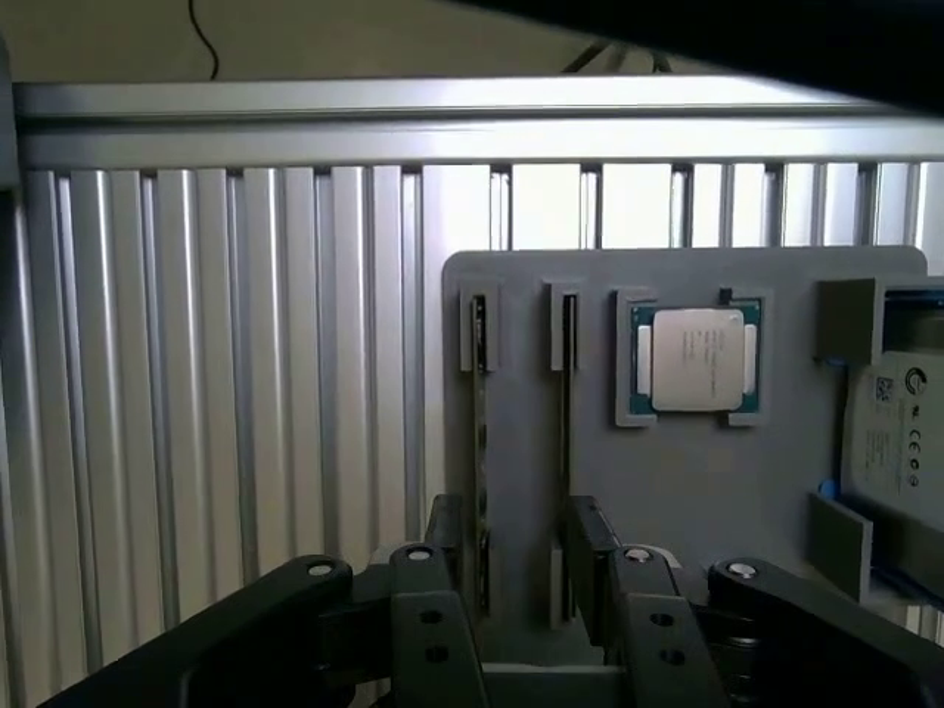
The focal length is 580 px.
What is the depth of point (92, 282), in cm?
26.8
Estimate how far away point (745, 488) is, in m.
0.256
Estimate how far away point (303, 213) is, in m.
0.262
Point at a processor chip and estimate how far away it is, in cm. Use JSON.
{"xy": [696, 342], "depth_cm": 23.7}
